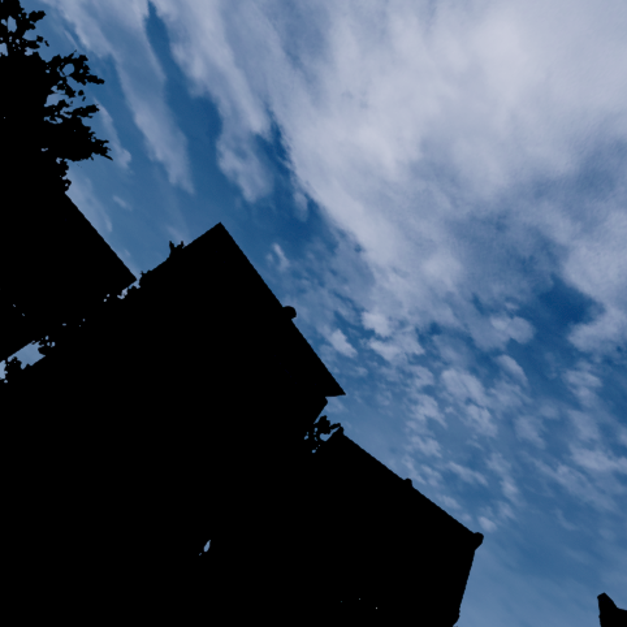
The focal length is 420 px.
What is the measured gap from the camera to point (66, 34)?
253 ft

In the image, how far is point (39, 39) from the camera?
35.9 ft

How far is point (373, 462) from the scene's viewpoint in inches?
999

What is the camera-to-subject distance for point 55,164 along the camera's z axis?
1219 centimetres

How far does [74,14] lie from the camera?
77.0 m

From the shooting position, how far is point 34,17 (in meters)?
10.6

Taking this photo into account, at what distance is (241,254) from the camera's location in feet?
70.8

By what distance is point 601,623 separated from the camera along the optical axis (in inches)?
900

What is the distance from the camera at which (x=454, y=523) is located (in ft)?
80.8
